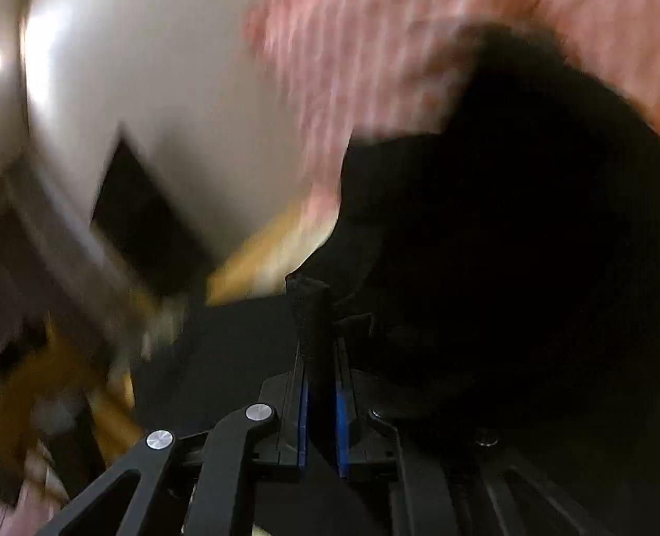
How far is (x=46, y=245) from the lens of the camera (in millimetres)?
1995

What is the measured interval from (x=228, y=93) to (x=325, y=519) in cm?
85.1

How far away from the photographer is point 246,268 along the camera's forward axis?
631 millimetres

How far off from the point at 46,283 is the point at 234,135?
8.640ft

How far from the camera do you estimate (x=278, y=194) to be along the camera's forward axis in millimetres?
865

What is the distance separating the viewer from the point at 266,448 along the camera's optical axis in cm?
6.7

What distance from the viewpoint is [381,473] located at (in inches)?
2.40

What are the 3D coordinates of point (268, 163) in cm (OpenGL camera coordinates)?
(-16.0, 27.5, -80.9)

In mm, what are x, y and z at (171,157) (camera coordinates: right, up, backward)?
(-551, 391, -988)

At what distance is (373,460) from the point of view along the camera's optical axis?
61 mm

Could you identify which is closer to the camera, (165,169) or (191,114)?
(191,114)

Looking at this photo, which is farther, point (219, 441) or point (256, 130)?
point (256, 130)

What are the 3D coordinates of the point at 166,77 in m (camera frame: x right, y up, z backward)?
(-0.481, 0.573, -0.748)

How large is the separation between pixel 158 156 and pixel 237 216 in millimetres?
407

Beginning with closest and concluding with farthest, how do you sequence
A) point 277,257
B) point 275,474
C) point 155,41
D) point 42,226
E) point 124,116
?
point 275,474, point 277,257, point 155,41, point 124,116, point 42,226

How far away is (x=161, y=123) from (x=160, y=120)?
0.048 feet

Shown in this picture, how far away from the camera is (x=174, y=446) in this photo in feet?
0.202

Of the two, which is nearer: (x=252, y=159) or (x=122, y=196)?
(x=252, y=159)

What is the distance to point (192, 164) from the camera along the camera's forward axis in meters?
0.961

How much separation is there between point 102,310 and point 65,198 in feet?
3.798

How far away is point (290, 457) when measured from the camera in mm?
64

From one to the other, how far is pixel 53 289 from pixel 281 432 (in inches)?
126.55

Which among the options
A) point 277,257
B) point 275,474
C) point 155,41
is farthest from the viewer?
point 155,41
